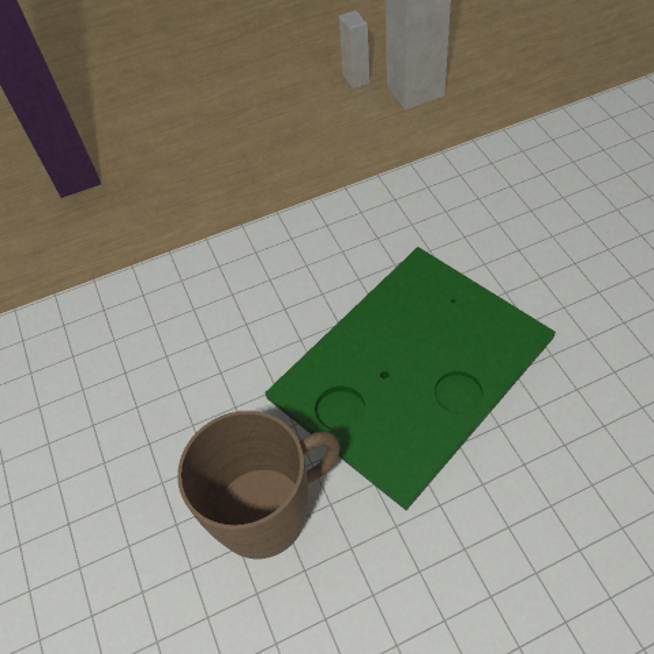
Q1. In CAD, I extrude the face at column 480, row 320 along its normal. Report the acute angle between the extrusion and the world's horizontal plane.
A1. approximately 90 deg

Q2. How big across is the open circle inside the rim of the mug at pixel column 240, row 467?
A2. approximately 8 cm

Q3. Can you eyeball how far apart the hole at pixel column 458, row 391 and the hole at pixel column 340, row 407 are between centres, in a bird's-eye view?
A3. approximately 10 cm

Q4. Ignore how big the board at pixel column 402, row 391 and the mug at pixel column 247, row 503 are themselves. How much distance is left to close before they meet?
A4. approximately 2 cm

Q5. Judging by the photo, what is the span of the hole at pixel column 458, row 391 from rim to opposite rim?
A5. approximately 4 cm

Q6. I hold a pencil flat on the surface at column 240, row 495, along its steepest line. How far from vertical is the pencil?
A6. approximately 90 deg

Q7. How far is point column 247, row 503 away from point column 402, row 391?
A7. approximately 16 cm

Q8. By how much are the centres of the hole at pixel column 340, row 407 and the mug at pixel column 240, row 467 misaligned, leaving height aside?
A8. approximately 11 cm

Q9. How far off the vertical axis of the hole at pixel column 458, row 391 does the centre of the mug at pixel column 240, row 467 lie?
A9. approximately 19 cm

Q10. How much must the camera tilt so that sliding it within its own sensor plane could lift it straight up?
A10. approximately 56 deg

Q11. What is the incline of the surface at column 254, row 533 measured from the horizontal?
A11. approximately 89 deg

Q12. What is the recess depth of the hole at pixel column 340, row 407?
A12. approximately 1 cm

